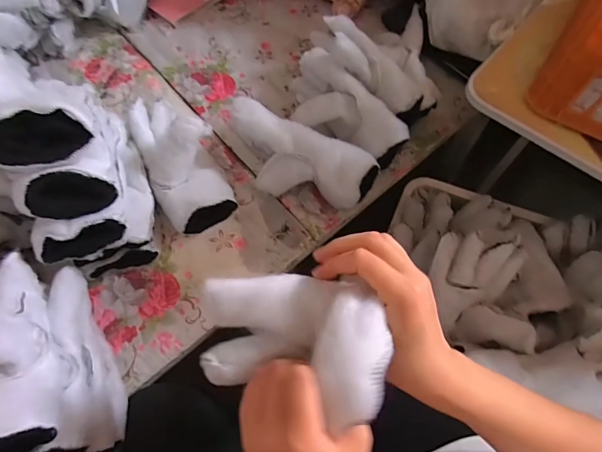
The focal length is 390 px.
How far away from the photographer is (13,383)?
36.6 centimetres

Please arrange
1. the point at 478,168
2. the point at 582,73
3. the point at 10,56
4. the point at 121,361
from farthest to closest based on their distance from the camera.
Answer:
the point at 478,168
the point at 10,56
the point at 121,361
the point at 582,73

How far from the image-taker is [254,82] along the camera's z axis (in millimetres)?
714

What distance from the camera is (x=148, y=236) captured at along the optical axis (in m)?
0.52

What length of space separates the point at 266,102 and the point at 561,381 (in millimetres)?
612

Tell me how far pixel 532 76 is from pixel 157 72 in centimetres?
63.3

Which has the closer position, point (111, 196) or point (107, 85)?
point (111, 196)

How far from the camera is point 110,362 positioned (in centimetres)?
50.7

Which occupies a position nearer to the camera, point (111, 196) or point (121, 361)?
point (111, 196)

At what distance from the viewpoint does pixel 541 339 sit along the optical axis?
23.36 inches

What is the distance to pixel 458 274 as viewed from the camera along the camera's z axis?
573 millimetres

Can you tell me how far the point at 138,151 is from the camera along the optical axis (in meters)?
0.57

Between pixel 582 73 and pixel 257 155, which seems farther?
pixel 257 155

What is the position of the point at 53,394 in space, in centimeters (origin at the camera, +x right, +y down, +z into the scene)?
(-24.2, 16.4, 37.4)

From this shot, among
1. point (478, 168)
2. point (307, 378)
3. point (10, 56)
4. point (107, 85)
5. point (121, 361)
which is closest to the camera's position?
point (307, 378)

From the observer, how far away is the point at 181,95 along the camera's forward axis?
2.323 feet

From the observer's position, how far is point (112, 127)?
54.3 centimetres

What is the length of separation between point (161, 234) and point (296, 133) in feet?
0.85

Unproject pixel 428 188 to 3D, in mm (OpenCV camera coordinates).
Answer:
(231, -69, 703)

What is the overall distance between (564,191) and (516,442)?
0.85m

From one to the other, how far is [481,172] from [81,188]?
81.4cm

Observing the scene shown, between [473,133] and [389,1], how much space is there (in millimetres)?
333

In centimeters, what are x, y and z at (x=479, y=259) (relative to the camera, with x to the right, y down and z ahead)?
(26.0, 4.9, 57.4)
